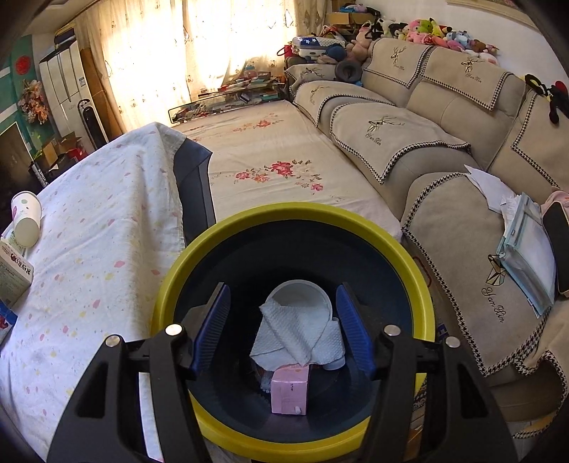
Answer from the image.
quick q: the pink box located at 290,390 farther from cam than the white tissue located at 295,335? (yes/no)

No.

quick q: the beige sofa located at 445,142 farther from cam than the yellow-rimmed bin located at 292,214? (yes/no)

Yes.

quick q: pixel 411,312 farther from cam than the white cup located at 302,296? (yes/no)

No.

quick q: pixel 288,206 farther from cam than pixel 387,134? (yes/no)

No.

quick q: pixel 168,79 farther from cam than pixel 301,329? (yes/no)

Yes.

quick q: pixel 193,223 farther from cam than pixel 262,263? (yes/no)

Yes.

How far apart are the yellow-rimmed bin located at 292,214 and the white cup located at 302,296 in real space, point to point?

12.0 centimetres.

